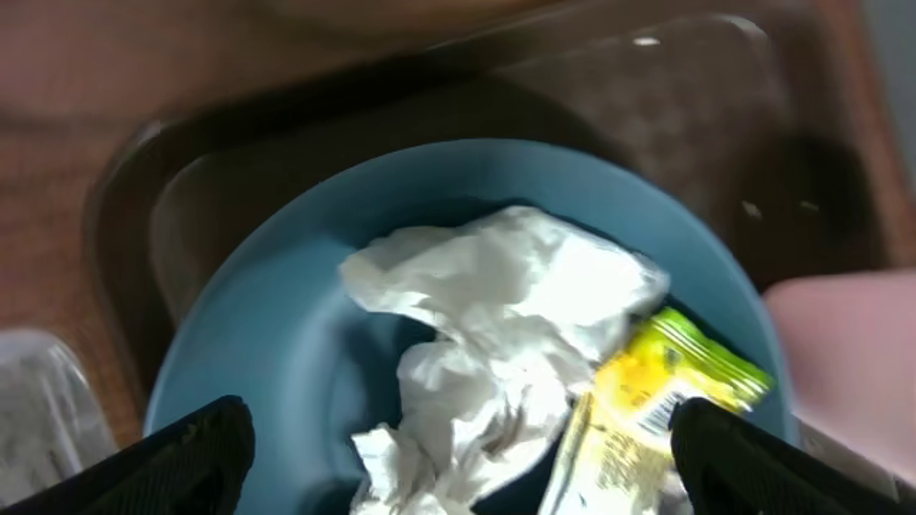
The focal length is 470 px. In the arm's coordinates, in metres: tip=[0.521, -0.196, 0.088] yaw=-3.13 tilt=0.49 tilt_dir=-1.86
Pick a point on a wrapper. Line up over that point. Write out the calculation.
Wrapper: at (659, 394)
Spot straight below the gripper: (433, 369)
Error right in the image: about 0.079 m
Error up in the image: about -0.013 m
Image right, in the arm's axes = (cos(yaw), sin(yaw)) = (cos(-3.13), sin(-3.13)) = (-1.000, -0.012)
Image up, in the arm's axes = (-sin(yaw), cos(yaw)) = (0.012, -1.000)
Move = error right * image right + error up * image up = 0.079 * (-1.000, -0.012) + (-0.013) * (0.012, -1.000) = (-0.079, 0.012) m
New position = tip + move = (0.521, -0.196) + (-0.079, 0.012) = (0.442, -0.184) m
Distance to move = sqrt((-0.079)^2 + 0.012^2) = 0.080 m
Already lined up (within 0.02 m)? 0.080 >= 0.02, so no
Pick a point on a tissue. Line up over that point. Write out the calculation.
Tissue: at (501, 306)
Spot straight below the gripper: (433, 369)
Error right in the image: about 0.021 m
Error up in the image: about 0.019 m
Image right, in the arm's axes = (cos(yaw), sin(yaw)) = (cos(-3.13), sin(-3.13)) = (-1.000, -0.012)
Image up, in the arm's axes = (-sin(yaw), cos(yaw)) = (0.012, -1.000)
Move = error right * image right + error up * image up = 0.021 * (-1.000, -0.012) + 0.019 * (0.012, -1.000) = (-0.021, -0.019) m
New position = tip + move = (0.521, -0.196) + (-0.021, -0.019) = (0.500, -0.215) m
Distance to move = sqrt((-0.021)^2 + (-0.019)^2) = 0.028 m
Already lined up (within 0.02 m)? 0.028 >= 0.02, so no
